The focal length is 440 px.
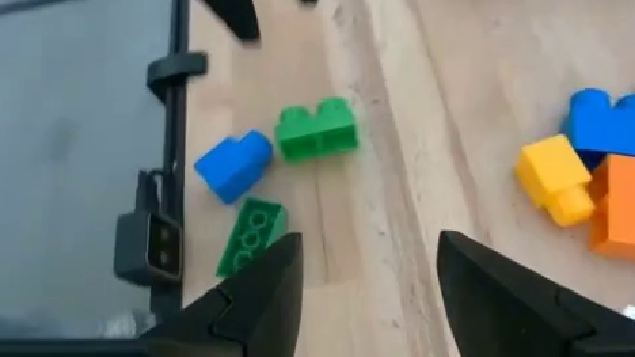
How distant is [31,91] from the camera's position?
1629 mm

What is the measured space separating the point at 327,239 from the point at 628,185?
0.679ft

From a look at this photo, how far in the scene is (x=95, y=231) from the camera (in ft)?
4.37

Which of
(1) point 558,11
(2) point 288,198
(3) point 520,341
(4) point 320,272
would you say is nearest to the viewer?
(3) point 520,341

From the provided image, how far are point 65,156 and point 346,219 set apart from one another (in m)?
1.43

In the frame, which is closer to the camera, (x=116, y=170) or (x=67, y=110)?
(x=116, y=170)

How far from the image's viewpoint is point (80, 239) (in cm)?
133.0

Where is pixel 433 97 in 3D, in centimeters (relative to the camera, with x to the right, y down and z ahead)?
(9.8, -6.9, 36.9)

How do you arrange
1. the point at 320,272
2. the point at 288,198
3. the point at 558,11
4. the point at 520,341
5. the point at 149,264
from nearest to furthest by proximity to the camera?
the point at 520,341 → the point at 149,264 → the point at 320,272 → the point at 288,198 → the point at 558,11

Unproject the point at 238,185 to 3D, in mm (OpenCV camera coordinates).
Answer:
(-62, 5, 346)

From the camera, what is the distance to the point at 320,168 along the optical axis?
358 millimetres

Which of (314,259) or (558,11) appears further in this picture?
(558,11)

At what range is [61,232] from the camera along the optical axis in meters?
1.35

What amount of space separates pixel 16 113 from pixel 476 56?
1734mm

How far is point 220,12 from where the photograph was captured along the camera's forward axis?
0.620ft

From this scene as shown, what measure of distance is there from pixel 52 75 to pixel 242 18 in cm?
177.6

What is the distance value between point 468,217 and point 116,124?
1.44m

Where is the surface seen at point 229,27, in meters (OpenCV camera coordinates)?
(-0.039, -0.067, 0.195)

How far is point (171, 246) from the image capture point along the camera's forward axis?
0.33 meters

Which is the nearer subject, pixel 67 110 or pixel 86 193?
pixel 86 193

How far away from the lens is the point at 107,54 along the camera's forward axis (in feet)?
5.40

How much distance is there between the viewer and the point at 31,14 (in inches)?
71.85

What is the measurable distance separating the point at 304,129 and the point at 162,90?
0.571 feet
